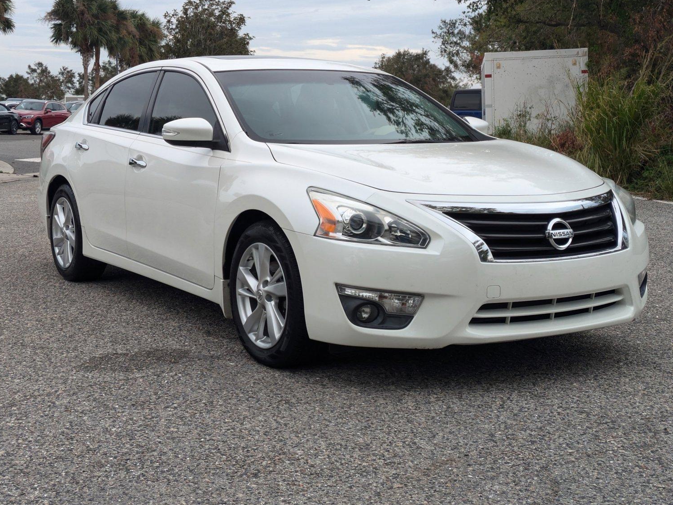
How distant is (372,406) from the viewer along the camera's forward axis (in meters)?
3.90

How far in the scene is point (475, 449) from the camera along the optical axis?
11.1ft

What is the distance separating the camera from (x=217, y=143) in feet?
15.8

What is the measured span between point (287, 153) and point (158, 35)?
60440 mm

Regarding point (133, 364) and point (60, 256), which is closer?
point (133, 364)

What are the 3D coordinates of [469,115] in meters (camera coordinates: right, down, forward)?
(4.16, -4.29, 27.13)

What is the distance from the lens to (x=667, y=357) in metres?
4.59

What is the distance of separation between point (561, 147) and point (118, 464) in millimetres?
11505

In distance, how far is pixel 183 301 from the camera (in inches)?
238

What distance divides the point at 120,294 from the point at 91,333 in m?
1.11

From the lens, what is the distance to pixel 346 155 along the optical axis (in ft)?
14.4

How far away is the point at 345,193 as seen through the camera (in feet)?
13.1

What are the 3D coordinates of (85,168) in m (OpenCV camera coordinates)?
(-1.78, -0.60, 6.17)

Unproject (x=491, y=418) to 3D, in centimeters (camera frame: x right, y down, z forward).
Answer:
(66, 71, 372)

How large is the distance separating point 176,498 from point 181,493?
0.13 ft

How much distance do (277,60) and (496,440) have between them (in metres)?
3.14

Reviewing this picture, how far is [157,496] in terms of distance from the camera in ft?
9.87

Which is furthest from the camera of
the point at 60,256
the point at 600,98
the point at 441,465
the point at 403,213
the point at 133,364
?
the point at 600,98

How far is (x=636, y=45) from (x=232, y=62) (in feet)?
47.0

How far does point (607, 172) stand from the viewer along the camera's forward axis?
42.2 feet

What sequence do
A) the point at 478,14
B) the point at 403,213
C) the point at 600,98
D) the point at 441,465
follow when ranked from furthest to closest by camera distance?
1. the point at 478,14
2. the point at 600,98
3. the point at 403,213
4. the point at 441,465

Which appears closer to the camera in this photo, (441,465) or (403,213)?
(441,465)
